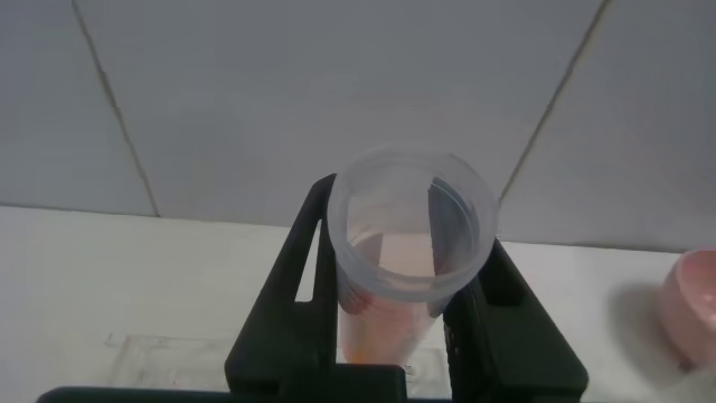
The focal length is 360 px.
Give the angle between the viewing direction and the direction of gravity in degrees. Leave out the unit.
46

